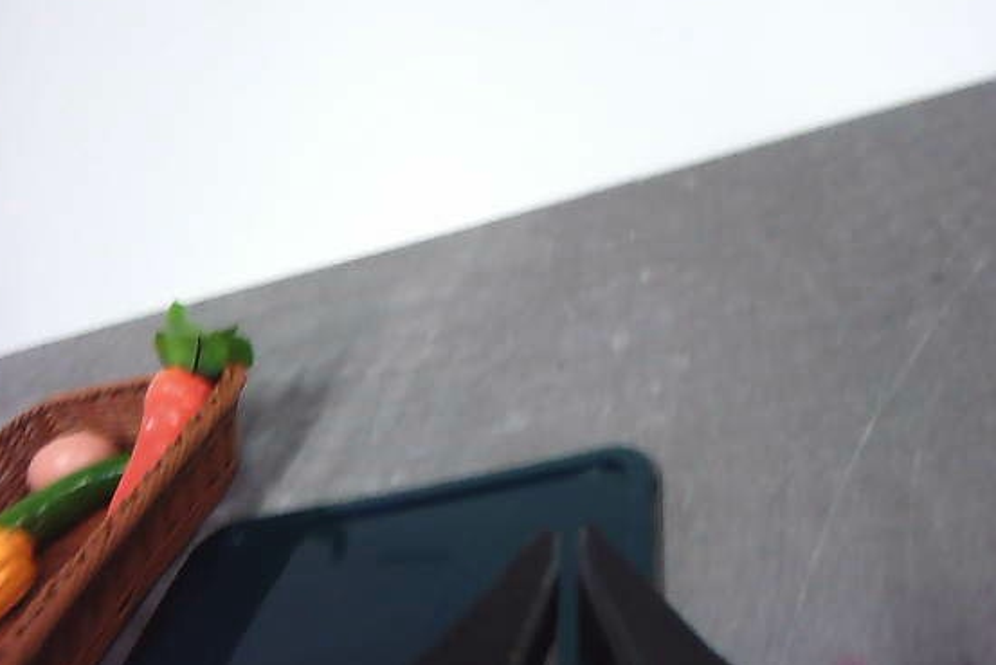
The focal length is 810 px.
To point right at the tray at (335, 611), I need to shift 10.8cm left and 18.0cm down.
To be level with the tray at (335, 611), the gripper must still advance 21.2cm.
